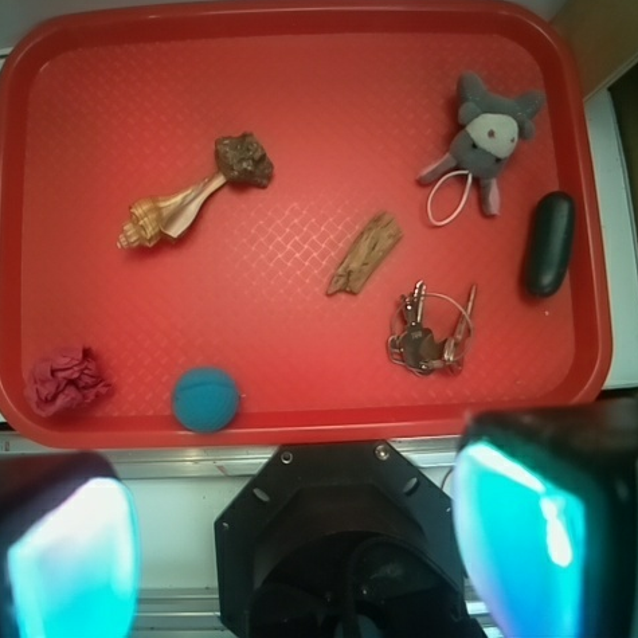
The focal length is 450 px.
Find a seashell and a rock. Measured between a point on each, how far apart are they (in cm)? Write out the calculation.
Seashell: pixel (167, 215), depth ≈ 27.8 cm
Rock: pixel (245, 157), depth ≈ 27.7 cm
Difference across the image ≈ 6.1 cm
Depth difference = 27.8 − 27.7 = 0.1 cm
Total distance = √(difference across the image² + depth difference²) = √(6.1² + 0.1²) = 6.1 cm
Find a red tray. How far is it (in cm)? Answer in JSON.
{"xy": [293, 34], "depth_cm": 30.4}
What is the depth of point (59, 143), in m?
0.29
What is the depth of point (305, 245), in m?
0.29
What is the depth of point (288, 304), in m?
0.29
